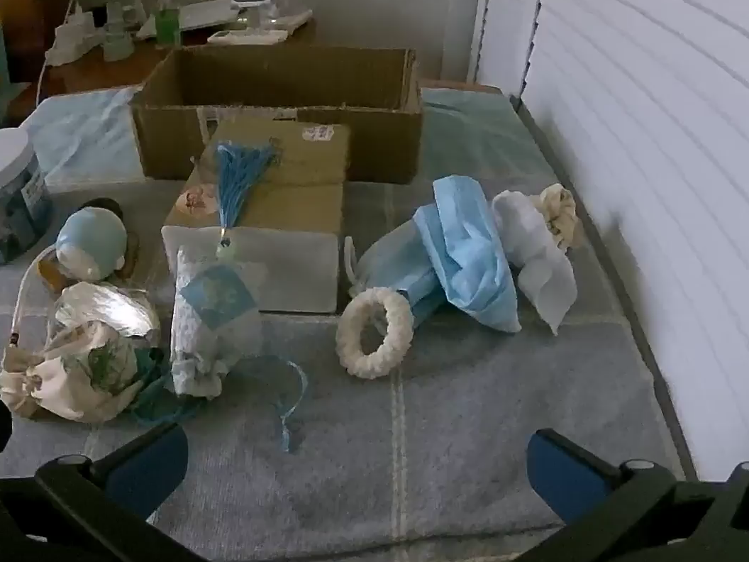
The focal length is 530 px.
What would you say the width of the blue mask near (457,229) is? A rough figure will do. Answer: 38 millimeters
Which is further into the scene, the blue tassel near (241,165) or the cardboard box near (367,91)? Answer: the cardboard box
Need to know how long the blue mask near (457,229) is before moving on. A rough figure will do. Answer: 92 millimeters
